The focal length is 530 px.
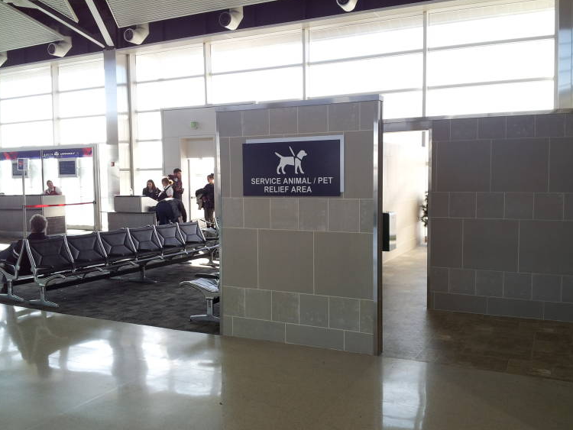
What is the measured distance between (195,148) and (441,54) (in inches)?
305

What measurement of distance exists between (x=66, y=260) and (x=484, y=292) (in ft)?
18.3

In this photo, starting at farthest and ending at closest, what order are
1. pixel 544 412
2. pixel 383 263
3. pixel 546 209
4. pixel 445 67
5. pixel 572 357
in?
pixel 445 67, pixel 383 263, pixel 546 209, pixel 572 357, pixel 544 412

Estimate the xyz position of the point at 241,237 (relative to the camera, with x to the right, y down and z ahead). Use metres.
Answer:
(-0.46, 0.23, 5.45)

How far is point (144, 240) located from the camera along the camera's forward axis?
8972 millimetres

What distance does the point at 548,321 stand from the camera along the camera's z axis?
615 cm

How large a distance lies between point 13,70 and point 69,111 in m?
3.26

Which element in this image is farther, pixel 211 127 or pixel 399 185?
pixel 211 127

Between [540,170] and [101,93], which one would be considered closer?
[540,170]

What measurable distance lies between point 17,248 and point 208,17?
991 centimetres

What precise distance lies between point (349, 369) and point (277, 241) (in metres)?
1.43

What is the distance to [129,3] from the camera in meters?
14.7

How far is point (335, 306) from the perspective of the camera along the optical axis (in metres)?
5.00

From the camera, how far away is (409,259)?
1136cm

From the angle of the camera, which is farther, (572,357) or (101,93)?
(101,93)

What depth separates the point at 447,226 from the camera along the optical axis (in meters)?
6.67

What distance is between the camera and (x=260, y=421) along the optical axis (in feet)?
11.6

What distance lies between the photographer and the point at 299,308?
17.0 ft

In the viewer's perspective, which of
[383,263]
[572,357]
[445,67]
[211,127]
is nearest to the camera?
[572,357]

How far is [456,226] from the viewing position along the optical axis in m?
6.61

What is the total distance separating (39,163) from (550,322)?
17590mm

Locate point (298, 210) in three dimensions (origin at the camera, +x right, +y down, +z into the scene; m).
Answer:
(0.11, -0.04, 5.15)

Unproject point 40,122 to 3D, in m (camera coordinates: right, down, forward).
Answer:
(-9.17, -3.45, 20.02)
